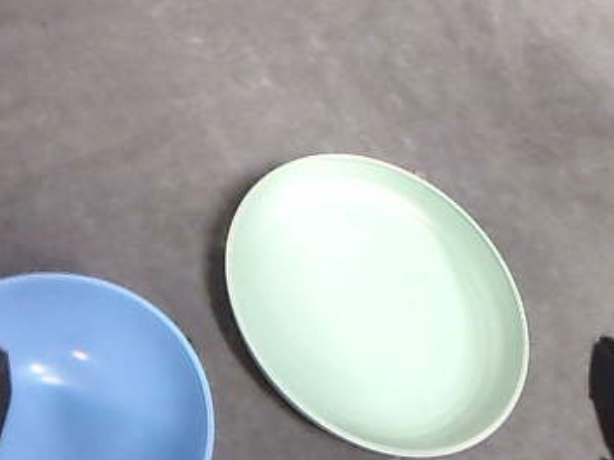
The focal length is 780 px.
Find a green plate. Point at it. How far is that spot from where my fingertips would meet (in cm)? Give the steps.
Where the fingertips would meet: at (309, 363), depth ~ 12.3 cm
Green plate: at (377, 303), depth ~ 49.1 cm
Ahead = object depth - fingertip depth = 49.1 - 12.3 = 36.8 cm
Right of the fingertips ~ 4.6 cm
Down from the fingertips ~ 5.1 cm
Distance = sqrt(ahead**2 + right**2 + down**2) = sqrt(36.8**2 + 4.6**2 + 5.1**2) = 37.4 cm
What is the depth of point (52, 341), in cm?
38.0
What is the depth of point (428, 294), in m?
0.51
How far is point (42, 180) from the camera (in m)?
0.46
